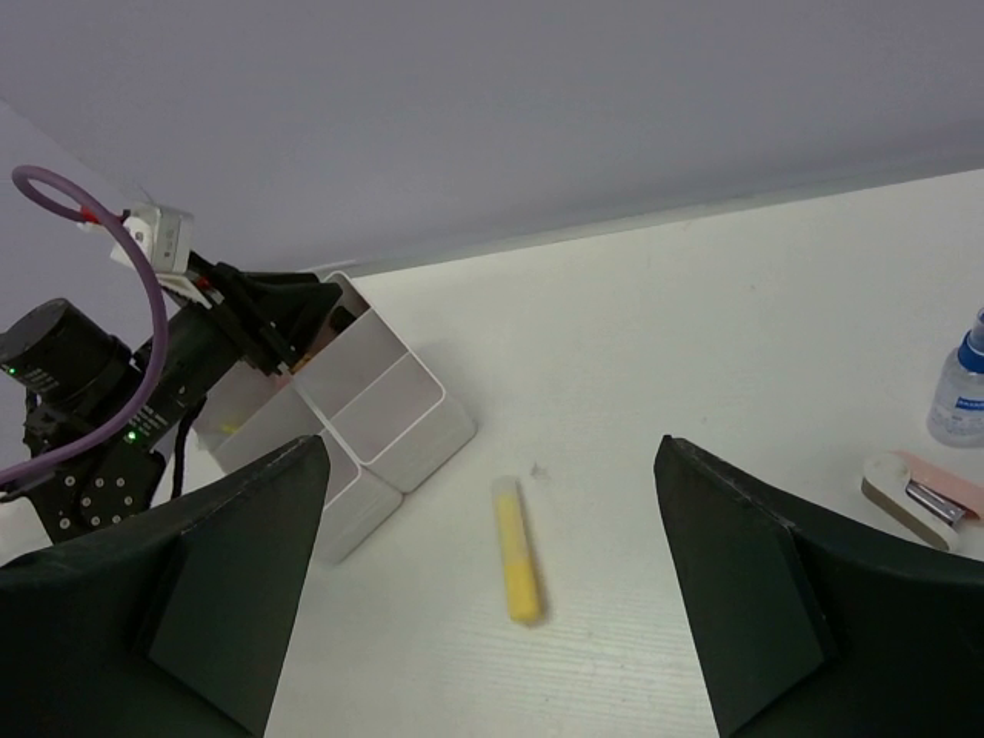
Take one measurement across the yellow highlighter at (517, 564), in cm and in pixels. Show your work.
True size ≈ 12.3 cm
Endpoints: (502, 477), (527, 622)
Size in the image = √((527 − 502)² + (622 − 477)²) = 147 px
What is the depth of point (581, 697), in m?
0.41
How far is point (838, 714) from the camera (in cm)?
7.2
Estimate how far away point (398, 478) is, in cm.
53.3
